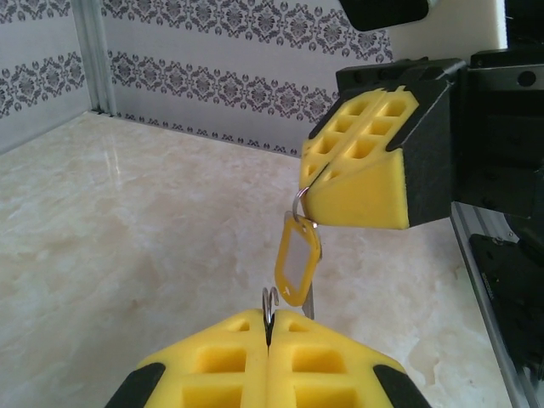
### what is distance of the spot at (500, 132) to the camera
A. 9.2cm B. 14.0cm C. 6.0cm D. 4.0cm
B

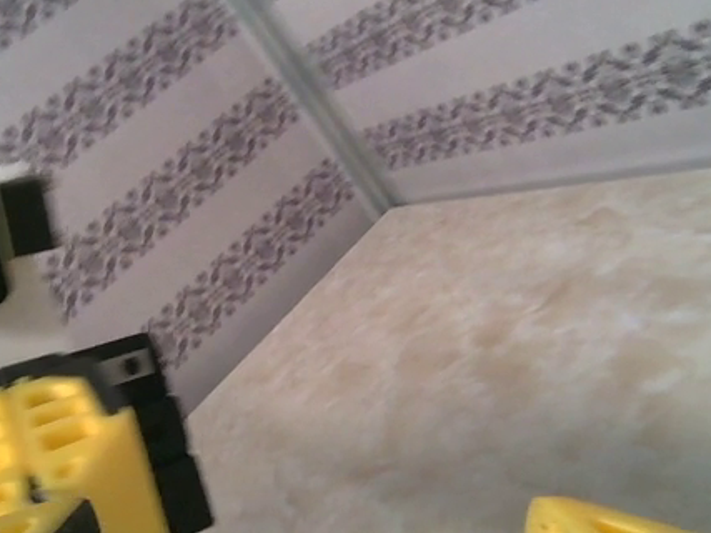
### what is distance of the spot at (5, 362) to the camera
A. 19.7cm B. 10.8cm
A

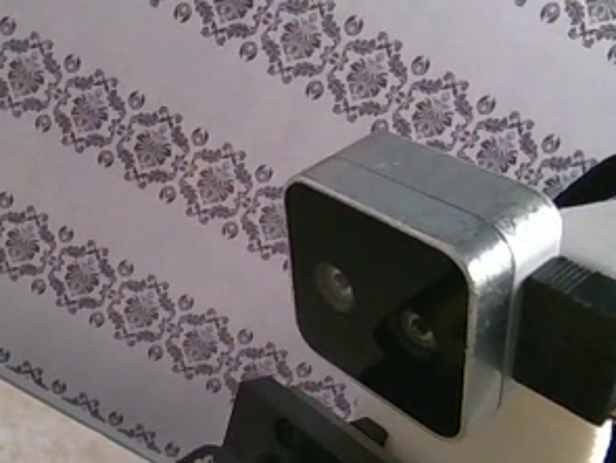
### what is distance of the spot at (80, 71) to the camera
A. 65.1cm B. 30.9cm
A

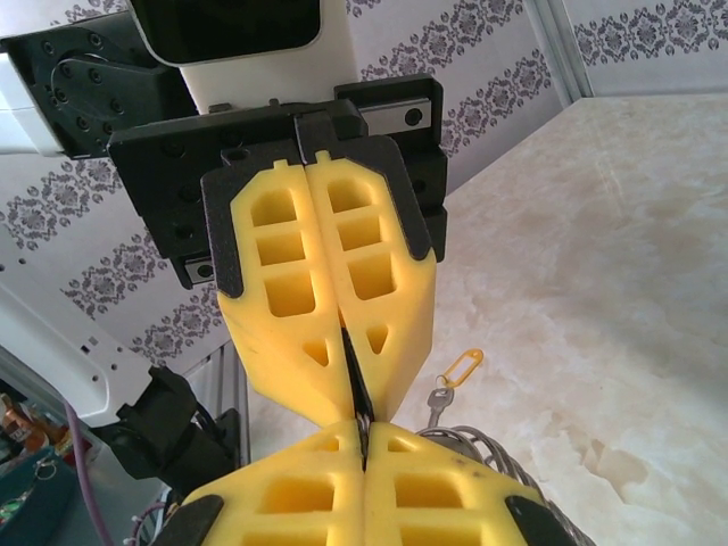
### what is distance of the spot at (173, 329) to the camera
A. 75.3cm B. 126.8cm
A

